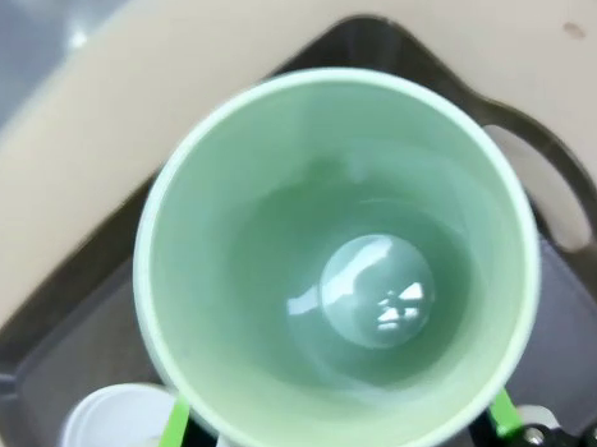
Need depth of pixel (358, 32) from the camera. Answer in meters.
Depth: 0.267 meters.
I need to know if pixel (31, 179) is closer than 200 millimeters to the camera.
No
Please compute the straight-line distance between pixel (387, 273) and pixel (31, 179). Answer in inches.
approx 10.2 inches
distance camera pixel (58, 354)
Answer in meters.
It's 0.272 meters away.
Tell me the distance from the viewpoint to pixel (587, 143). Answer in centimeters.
25.4 centimeters, roughly.
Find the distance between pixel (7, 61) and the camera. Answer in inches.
Estimated at 53.5 inches.
